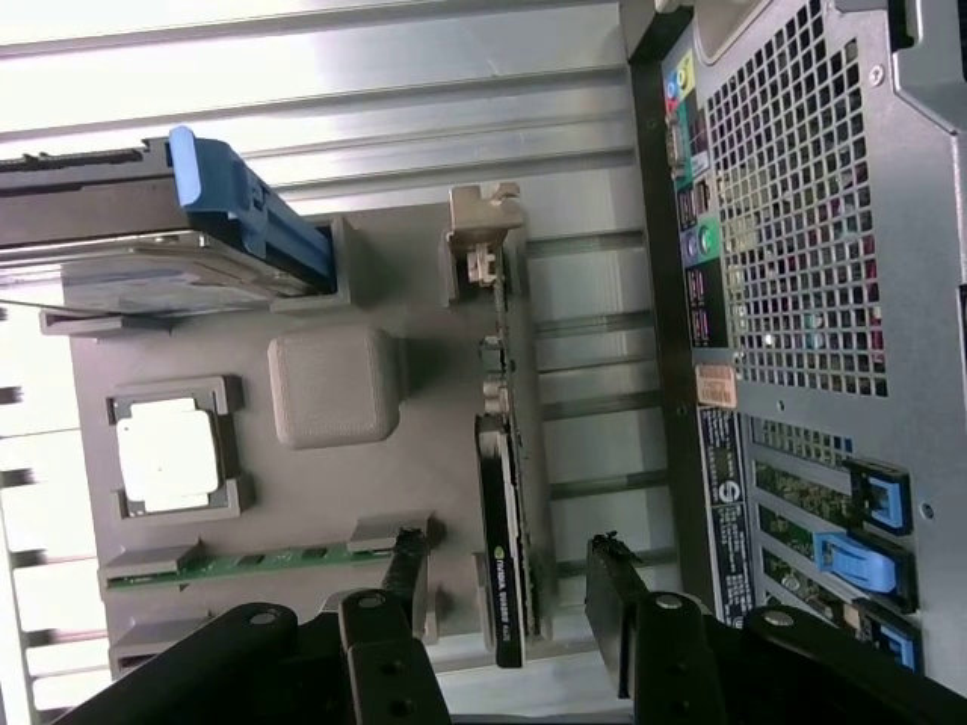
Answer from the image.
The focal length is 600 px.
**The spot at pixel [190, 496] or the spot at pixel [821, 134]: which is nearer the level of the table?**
The spot at pixel [190, 496].

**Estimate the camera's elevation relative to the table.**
292 mm.

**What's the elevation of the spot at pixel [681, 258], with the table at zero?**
19 mm.

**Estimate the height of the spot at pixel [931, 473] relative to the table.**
156 mm.

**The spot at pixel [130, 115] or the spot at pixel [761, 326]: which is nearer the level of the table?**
The spot at pixel [130, 115].

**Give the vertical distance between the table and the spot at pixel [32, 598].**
0 mm.

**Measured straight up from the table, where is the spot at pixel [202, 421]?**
25 mm.

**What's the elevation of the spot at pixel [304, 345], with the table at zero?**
147 mm.

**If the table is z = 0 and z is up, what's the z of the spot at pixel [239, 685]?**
207 mm.

